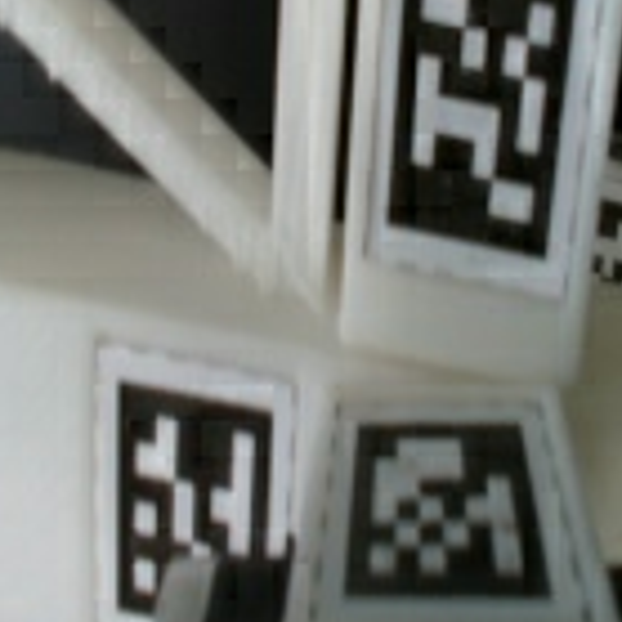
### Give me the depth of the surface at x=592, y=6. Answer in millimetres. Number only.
78

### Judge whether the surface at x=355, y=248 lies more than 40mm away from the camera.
yes

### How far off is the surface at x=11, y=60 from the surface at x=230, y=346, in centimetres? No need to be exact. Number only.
13

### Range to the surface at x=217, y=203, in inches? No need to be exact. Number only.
4

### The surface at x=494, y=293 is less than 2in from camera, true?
no

